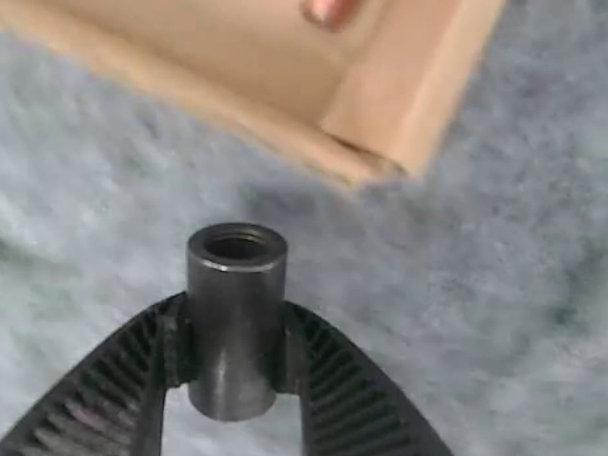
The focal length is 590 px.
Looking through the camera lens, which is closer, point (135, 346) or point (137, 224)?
point (135, 346)

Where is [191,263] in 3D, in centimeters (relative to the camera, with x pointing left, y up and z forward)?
(2.0, -0.6, 10.6)

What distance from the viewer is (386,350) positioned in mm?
134

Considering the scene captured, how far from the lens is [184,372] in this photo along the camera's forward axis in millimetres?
112

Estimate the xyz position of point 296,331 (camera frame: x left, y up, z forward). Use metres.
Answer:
(0.002, -0.020, 0.114)

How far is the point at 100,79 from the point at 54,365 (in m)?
0.06

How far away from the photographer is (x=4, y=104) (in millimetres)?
118

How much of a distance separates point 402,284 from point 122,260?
0.06 metres

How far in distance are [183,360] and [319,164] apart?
0.158ft

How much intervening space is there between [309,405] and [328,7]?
0.07 m

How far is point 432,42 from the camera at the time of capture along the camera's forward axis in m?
0.09

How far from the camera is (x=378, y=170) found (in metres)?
0.09

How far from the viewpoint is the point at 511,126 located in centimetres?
12.9

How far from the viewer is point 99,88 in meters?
0.12

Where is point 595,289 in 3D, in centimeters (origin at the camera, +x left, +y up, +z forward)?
(-6.5, -1.4, 13.6)

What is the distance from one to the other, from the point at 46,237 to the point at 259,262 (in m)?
0.05

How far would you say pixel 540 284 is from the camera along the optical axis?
135 millimetres

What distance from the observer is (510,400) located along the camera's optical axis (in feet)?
0.45
